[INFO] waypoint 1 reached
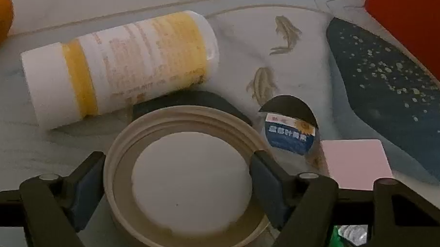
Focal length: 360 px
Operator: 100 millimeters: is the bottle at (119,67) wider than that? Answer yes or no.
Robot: no
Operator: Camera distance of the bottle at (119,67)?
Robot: 182 millimeters
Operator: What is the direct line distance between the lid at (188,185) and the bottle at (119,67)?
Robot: 71 millimeters
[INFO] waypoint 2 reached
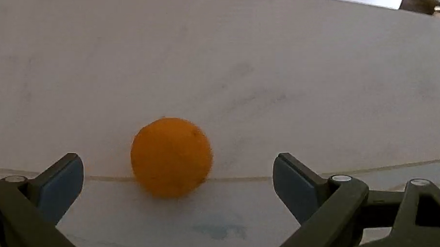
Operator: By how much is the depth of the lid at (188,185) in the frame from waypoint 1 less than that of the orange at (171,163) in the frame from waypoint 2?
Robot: 75 millimeters
